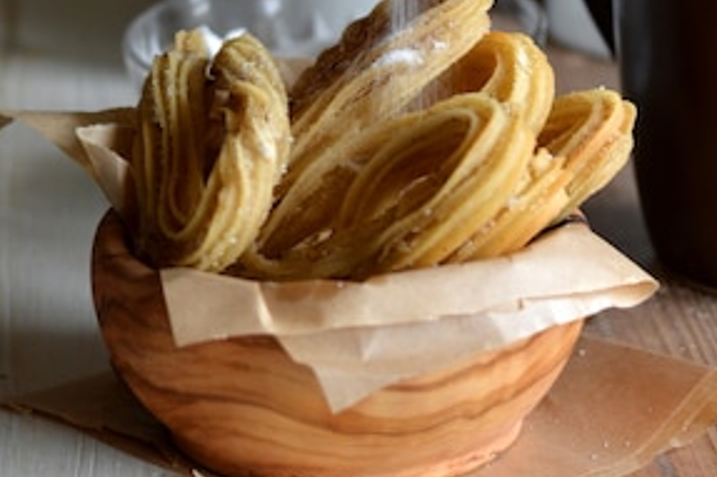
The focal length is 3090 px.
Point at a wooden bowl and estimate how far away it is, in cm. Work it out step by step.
Position in the image: (293, 408)
Edge pixels: (108, 348), (518, 433)
Size in the image = √((518 − 108)² + (433 − 348)²) = 419 px
Physical size ≈ 9.9 cm
Depth = focal length × physical size / size in the image = 3090 × 9.9 / 419 = 73.0 cm
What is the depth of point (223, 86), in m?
0.770
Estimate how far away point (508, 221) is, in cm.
73.3
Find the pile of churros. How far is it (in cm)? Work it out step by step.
Position in the image: (368, 148)
Edge pixels: (133, 173), (633, 113)
Size in the image = √((633 − 133)² + (173 − 113)²) = 504 px
Physical size ≈ 12.3 cm
Depth = focal length × physical size / size in the image = 3090 × 12.3 / 504 = 75.4 cm
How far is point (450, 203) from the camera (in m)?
0.727
